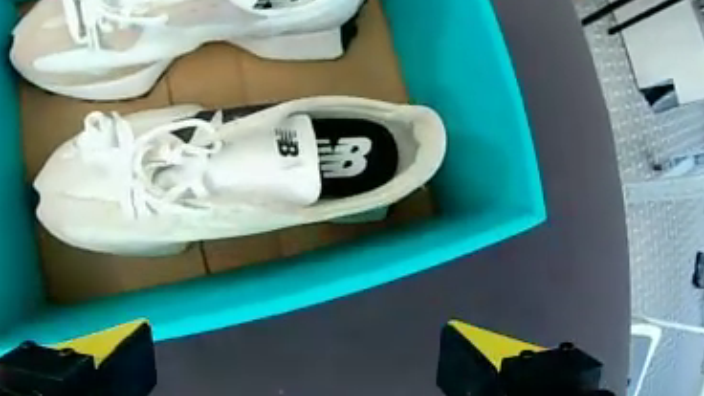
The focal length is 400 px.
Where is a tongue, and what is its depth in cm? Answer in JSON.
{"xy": [268, 165], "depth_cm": 23.0}
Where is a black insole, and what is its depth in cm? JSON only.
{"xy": [358, 152], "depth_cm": 30.0}
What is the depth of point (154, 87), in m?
0.32
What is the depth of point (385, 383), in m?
0.34
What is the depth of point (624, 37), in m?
1.46
